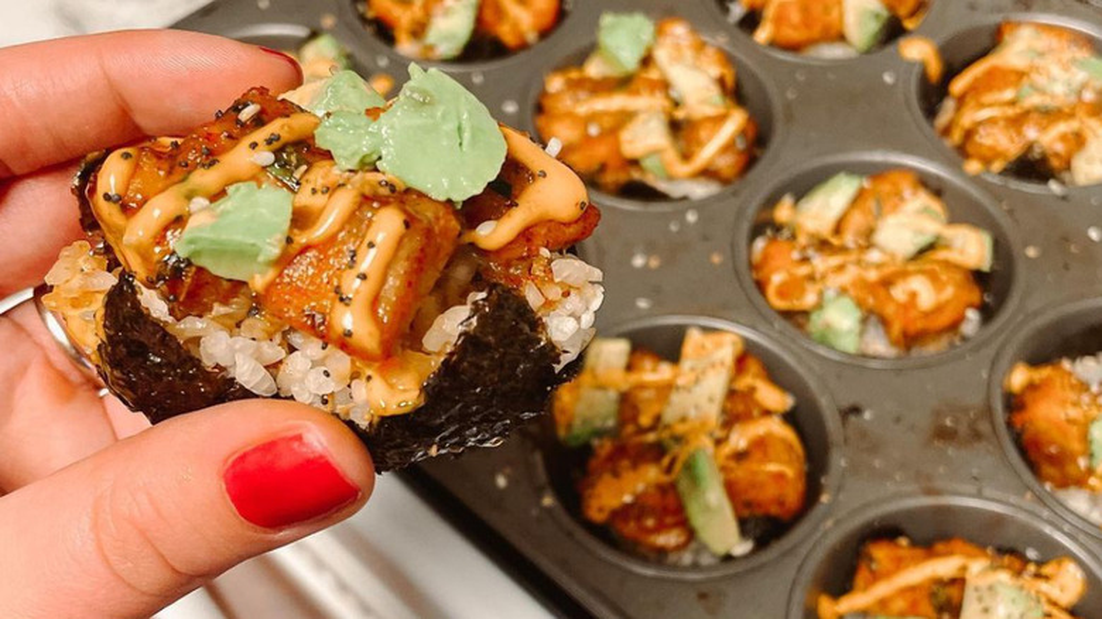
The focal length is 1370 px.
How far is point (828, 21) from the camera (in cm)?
34.5
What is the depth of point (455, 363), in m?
0.180
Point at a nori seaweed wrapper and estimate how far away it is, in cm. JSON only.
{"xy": [447, 414], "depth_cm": 18.6}
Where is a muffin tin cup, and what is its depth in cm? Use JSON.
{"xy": [798, 417], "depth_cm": 28.5}
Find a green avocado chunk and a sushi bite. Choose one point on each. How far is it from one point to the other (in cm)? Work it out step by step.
Green avocado chunk: pixel (440, 137), depth: about 17.7 cm
Sushi bite: pixel (336, 264), depth: about 17.4 cm
Difference in the image plane: about 2.1 cm
Depth difference = 17.7 - 17.4 = 0.3 cm
Straight-line distance = sqrt(difference in the image plane^2 + depth difference^2) = sqrt(2.1^2 + 0.3^2) = 2.1 cm
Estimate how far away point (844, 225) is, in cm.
31.7
